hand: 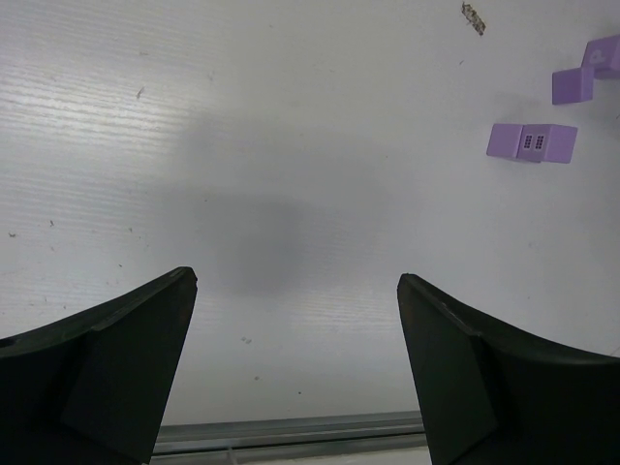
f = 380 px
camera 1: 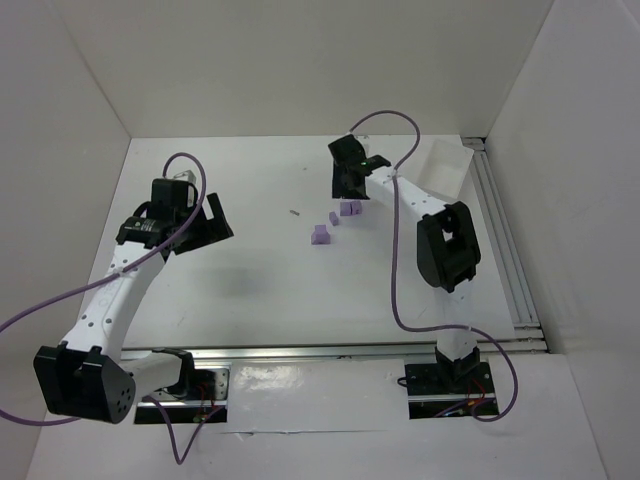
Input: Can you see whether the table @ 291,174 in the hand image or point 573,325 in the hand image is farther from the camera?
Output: point 573,325 in the hand image
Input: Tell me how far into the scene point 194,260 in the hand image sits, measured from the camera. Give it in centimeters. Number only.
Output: 29.9
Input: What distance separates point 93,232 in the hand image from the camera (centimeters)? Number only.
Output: 27.3
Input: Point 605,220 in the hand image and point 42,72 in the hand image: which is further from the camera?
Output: point 605,220 in the hand image
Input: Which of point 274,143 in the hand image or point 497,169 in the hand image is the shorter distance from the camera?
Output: point 274,143 in the hand image
